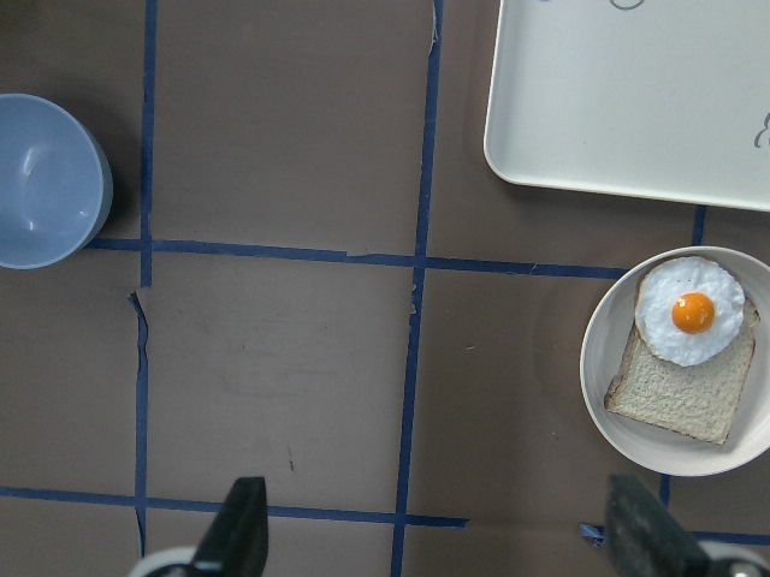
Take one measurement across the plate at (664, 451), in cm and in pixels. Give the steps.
Actual size ≈ 19.3 cm
Edges: (674, 250), (674, 474)
Apparent size = 474 − 250 = 224 px
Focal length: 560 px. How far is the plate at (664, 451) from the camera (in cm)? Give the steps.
Depth = focal length × actual size ÷ apparent size = 560 × 19.3 ÷ 224 = 48.2 cm
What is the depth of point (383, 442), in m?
0.507
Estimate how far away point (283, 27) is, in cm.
46.8
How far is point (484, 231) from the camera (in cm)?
48.6
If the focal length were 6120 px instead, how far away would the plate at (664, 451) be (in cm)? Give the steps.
Depth = focal length × actual size ÷ apparent size = 6120 × 19.3 ÷ 224 = 527.3 cm
